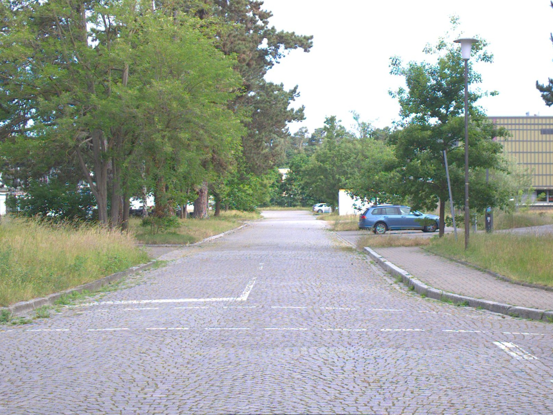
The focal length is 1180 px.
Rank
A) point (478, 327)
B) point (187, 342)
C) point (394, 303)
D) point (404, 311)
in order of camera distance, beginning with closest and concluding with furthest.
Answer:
point (187, 342)
point (478, 327)
point (404, 311)
point (394, 303)

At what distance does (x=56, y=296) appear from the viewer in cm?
1852

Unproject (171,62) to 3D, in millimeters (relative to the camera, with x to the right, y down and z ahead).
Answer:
(-3827, -5258, 43261)

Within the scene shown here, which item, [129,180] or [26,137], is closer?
[129,180]

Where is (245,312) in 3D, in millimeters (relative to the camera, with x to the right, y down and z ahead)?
(-425, 1414, 16079)

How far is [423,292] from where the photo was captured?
21.1m

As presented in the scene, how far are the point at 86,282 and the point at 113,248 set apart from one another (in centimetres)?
445

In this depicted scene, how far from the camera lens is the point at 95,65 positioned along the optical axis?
149ft

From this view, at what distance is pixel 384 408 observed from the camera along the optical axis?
865 centimetres

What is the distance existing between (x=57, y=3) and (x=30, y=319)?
106ft

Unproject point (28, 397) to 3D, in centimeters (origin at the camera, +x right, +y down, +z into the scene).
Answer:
(-191, 145, 913)

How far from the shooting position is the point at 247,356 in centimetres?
1151

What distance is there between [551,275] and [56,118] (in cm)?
3373

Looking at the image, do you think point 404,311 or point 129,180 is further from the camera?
point 129,180

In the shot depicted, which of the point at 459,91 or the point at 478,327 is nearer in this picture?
the point at 478,327

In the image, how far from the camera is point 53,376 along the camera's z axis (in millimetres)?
10244

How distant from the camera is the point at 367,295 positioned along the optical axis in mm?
19661

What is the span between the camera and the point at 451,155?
134 feet

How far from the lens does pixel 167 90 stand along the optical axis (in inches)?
1703

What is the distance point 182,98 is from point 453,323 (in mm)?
32267

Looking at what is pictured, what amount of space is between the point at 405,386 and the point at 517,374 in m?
1.19

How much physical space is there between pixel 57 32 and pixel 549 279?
3593 cm

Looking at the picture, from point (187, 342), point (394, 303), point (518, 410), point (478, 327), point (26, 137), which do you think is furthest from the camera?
point (26, 137)
